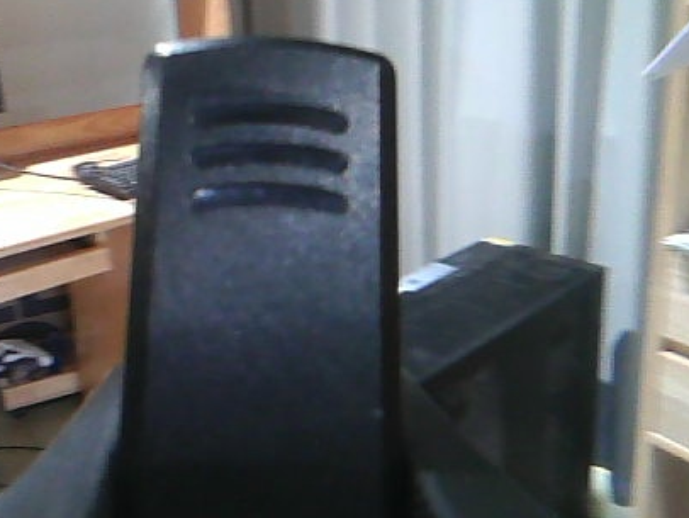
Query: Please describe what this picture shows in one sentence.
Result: A dark, slotted upright part fills the foreground of an indoor room, with a wooden desk bearing a keyboard on the left, a black box-shaped object behind it on the right, and pale curtains in the background.
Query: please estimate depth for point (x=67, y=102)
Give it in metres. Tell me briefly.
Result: I'd estimate 2.20 meters.
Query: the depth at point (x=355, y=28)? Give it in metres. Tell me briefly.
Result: 2.06 meters, roughly.
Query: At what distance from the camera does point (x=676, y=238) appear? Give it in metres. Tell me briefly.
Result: 1.22 meters or so.
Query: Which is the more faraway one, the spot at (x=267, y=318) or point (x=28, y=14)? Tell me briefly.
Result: It would be point (x=28, y=14).
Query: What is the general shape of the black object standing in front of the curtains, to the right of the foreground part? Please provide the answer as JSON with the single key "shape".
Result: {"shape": "rectangular box"}
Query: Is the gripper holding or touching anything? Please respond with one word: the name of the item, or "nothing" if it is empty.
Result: Nothing
